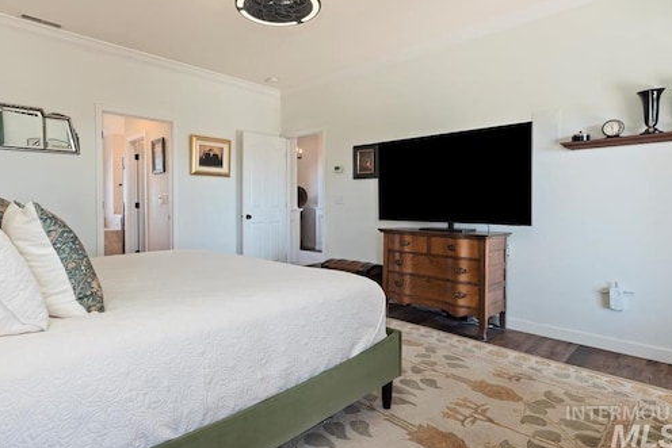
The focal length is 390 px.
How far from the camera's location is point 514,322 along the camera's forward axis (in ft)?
11.8

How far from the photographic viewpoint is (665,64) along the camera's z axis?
111 inches

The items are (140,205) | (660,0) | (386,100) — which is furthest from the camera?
(140,205)

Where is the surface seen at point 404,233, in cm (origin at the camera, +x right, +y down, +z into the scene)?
(62, 8, 372)

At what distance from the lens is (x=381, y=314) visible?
82.0 inches

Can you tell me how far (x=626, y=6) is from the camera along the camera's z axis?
2.94 metres

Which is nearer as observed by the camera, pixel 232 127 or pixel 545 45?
pixel 545 45

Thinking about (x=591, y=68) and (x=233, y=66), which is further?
(x=233, y=66)

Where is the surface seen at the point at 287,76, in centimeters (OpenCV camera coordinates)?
(-63, -190, 486)

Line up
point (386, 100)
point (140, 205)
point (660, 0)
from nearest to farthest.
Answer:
point (660, 0) → point (386, 100) → point (140, 205)

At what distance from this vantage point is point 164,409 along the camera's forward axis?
3.91 feet

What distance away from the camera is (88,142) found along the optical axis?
11.9 feet

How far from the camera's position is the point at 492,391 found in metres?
2.41

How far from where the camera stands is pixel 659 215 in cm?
291

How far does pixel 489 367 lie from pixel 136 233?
5099 millimetres

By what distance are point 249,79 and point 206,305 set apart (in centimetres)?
416

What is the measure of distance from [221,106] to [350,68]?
170cm

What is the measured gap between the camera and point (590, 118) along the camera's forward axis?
3.13 meters

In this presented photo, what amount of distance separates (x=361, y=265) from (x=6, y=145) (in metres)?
3.61

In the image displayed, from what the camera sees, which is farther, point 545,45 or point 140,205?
point 140,205

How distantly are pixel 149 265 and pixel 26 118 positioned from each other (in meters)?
2.21

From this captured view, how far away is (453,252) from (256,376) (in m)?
2.35

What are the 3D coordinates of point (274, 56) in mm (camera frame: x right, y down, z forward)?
(-689, -1858, 4151)
